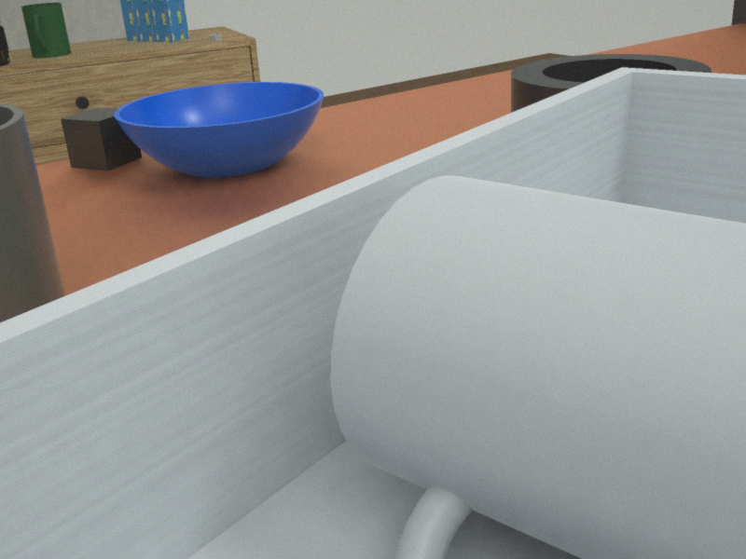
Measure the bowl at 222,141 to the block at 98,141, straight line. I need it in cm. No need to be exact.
Approx. 11 centimeters.
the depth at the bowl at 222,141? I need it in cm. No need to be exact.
Approx. 46 centimeters.
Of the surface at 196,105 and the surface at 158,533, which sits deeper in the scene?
The surface at 196,105.
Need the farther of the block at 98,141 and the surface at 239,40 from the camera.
The surface at 239,40.
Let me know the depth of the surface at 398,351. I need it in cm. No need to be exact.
Approx. 16 centimeters.
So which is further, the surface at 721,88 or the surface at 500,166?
The surface at 721,88.
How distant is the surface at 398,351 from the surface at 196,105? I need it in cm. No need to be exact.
Approx. 44 centimeters.
